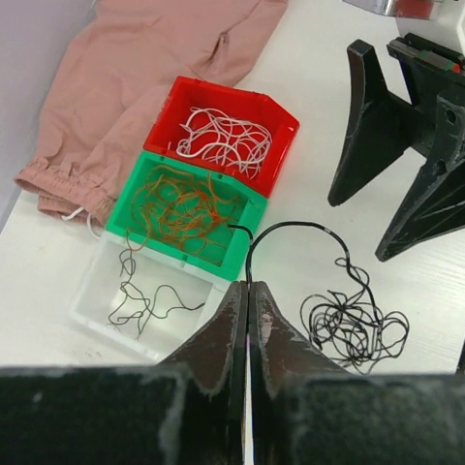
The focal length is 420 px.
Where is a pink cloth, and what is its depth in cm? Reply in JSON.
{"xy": [152, 41], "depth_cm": 69.3}
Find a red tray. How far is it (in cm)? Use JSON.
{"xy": [246, 106], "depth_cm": 58.5}
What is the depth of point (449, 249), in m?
0.529
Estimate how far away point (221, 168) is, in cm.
53.6
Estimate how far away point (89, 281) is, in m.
0.539
